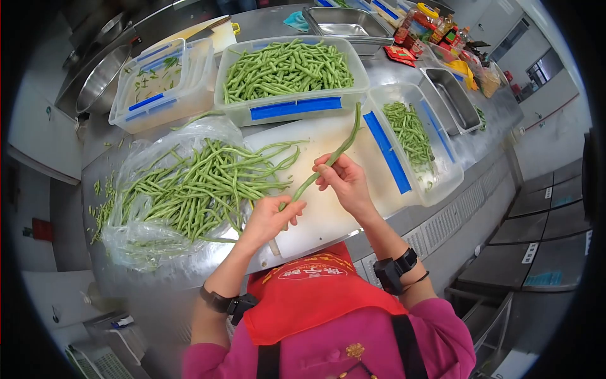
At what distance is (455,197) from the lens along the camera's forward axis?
1.46 meters

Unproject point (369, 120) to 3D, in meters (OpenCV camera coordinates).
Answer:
(0.184, -0.158, 0.491)

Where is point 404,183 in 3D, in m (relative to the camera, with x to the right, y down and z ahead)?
(0.264, 0.013, 0.451)

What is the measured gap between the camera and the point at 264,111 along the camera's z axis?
466 mm

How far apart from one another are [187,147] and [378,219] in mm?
560

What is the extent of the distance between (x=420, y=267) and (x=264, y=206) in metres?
0.32

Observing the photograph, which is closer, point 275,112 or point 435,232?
point 275,112

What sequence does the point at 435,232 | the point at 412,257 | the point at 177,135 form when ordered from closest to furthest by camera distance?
1. the point at 412,257
2. the point at 177,135
3. the point at 435,232

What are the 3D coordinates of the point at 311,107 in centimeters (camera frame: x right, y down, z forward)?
(2.4, -18.1, 47.3)

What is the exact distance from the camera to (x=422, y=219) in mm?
1448

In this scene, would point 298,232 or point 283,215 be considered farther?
point 298,232

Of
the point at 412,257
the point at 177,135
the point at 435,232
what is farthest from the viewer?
the point at 435,232

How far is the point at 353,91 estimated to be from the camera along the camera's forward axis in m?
0.45

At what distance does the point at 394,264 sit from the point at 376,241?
57mm

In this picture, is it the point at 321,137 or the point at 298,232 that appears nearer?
the point at 298,232

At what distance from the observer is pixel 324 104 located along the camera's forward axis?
18.57 inches

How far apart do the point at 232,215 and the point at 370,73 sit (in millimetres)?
716

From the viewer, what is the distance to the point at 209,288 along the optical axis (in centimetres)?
27.6

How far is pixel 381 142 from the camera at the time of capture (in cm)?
48.2

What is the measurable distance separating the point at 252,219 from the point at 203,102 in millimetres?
441

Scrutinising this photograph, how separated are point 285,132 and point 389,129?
0.949 ft

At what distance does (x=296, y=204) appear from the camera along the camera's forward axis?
322mm

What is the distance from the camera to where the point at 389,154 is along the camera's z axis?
472 mm
